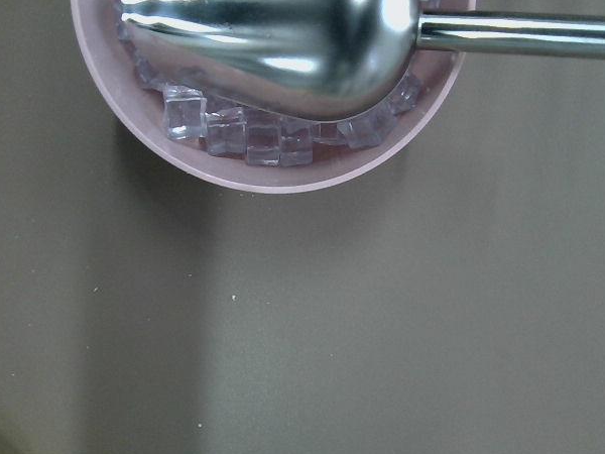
From where the picture was taken, the spot at pixel (x=404, y=316) is about thirty-four centimetres away.
The spot at pixel (x=533, y=240) has a depth from the camera of thirty-four centimetres.
The spot at pixel (x=228, y=202) is more remote from the camera than the spot at pixel (x=405, y=131) by nine centimetres.
The picture puts the spot at pixel (x=115, y=198) at a depth of thirty-three centimetres.
From the lens, the spot at pixel (x=156, y=245) is about thirty-three centimetres away.
In the real scene, the spot at pixel (x=558, y=339) and the spot at pixel (x=156, y=245) are separated by thirty centimetres, point to point.
